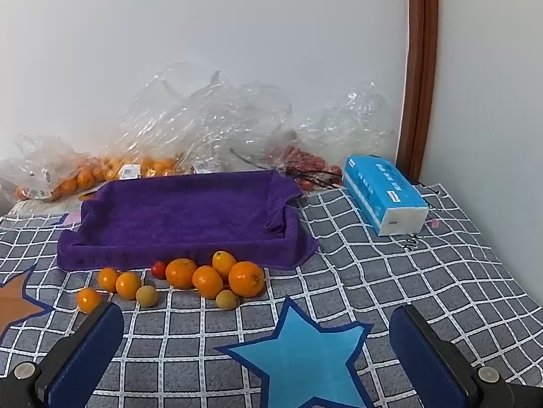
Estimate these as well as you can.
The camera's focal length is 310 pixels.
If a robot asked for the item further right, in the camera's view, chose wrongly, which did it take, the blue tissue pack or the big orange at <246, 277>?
The big orange.

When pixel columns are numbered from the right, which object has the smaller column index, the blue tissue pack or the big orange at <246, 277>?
The blue tissue pack.

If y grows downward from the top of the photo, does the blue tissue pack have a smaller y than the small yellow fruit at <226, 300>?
Yes.

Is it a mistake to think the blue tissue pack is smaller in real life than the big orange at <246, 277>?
Yes.

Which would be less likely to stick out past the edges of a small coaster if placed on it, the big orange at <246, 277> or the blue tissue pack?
The big orange.

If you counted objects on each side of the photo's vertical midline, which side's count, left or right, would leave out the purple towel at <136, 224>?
Right.

